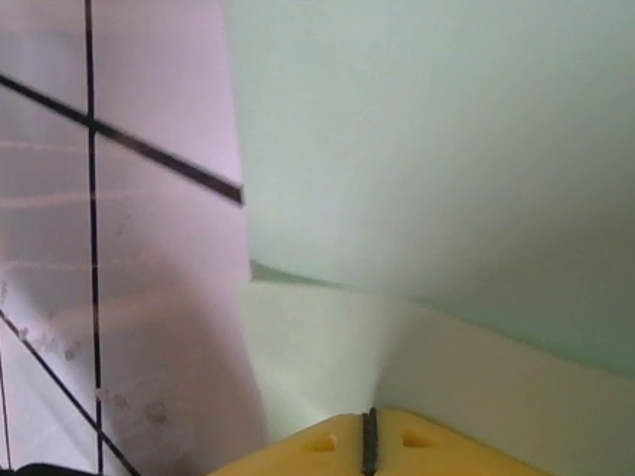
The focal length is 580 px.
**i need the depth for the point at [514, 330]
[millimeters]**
It's 74mm away.

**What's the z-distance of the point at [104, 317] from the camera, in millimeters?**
That's 172mm.

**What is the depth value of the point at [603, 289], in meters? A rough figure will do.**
Somewhere near 0.06m.

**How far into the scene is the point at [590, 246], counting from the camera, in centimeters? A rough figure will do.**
About 6cm.

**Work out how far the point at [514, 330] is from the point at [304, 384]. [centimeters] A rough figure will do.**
5cm

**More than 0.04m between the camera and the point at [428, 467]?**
Yes

